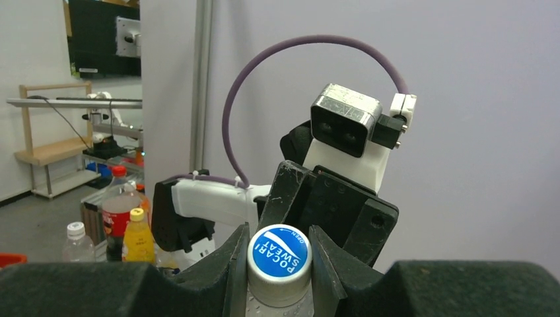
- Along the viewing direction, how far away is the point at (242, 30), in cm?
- approximately 65.3 cm
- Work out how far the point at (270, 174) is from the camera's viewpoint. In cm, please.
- approximately 72.5 cm
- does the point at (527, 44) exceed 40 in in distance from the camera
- no
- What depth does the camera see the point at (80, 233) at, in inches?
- approximately 24.4 in
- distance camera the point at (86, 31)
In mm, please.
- approximately 2032 mm
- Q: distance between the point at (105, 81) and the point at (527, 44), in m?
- approximately 3.036 m
